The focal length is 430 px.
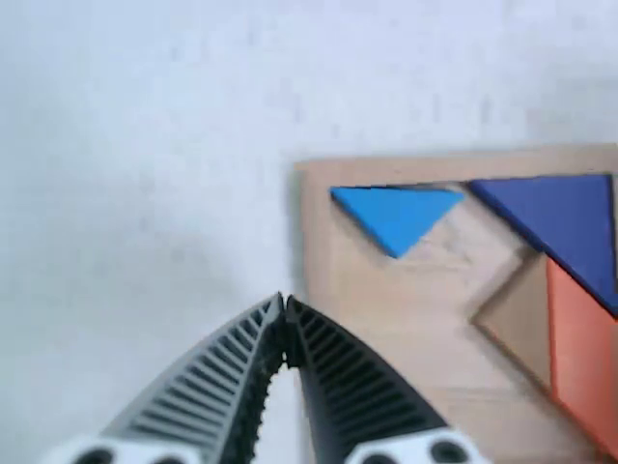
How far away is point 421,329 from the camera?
157 mm

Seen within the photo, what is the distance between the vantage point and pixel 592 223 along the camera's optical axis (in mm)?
150

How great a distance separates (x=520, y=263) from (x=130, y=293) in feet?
0.47

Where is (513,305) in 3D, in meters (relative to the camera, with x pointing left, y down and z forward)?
(-0.071, 0.025, 0.152)

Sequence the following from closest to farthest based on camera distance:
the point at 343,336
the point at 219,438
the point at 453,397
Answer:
the point at 219,438, the point at 343,336, the point at 453,397

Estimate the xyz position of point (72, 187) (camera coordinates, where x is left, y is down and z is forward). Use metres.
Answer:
(0.088, -0.017, 0.163)

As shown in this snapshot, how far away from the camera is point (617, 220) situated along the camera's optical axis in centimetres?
15.0

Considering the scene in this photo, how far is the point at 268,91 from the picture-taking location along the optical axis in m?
0.16

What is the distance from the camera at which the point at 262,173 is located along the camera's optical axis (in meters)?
0.16

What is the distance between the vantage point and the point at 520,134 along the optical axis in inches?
6.24

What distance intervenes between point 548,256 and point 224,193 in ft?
0.38

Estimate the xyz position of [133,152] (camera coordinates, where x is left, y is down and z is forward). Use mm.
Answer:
(65, -30, 162)

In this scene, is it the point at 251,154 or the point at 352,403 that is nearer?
the point at 352,403

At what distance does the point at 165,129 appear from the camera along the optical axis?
162 millimetres

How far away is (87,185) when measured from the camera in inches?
6.40

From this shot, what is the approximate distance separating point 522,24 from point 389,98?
5.5 centimetres

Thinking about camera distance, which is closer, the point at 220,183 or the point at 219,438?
the point at 219,438

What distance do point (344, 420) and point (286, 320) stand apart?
3.7 centimetres

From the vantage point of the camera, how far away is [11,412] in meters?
0.16

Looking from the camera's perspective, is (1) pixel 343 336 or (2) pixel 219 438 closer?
(2) pixel 219 438

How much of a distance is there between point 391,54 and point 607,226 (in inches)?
3.80

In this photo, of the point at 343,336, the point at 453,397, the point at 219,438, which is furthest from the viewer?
the point at 453,397

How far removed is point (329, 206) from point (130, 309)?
83 millimetres
